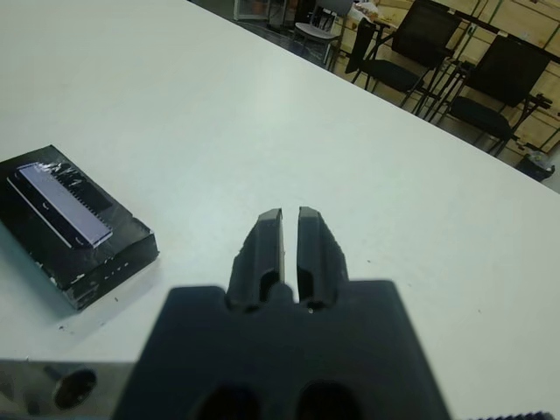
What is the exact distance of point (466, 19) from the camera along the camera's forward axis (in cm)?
212.5

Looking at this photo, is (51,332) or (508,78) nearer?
(51,332)

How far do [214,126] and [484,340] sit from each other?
34.3 centimetres

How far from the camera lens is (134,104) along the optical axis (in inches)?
12.04

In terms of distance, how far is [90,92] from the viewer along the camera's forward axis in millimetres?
302

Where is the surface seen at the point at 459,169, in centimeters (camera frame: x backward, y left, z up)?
(-39.9, -26.3, 8.5)

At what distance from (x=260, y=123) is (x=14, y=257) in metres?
0.279

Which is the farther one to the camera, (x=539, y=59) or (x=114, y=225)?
(x=539, y=59)

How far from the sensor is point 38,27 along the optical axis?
39.3 centimetres

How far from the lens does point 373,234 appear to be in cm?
25.6

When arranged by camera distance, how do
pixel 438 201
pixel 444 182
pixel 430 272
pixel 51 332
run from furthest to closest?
pixel 444 182 → pixel 438 201 → pixel 430 272 → pixel 51 332

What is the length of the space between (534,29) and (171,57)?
2.756 m

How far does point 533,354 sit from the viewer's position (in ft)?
0.676

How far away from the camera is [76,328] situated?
0.143m

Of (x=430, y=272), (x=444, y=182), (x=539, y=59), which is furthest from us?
(x=539, y=59)

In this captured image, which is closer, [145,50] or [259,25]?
[145,50]

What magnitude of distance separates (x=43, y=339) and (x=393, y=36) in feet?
9.598

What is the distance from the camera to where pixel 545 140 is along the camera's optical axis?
2.072 metres

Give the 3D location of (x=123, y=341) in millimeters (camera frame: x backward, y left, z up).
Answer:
(-145, 93, -66)

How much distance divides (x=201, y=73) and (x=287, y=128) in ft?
0.593

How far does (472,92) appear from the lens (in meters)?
2.134

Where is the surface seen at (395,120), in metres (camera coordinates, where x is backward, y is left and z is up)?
(-0.471, -0.192, 0.189)

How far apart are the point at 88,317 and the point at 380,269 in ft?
0.694
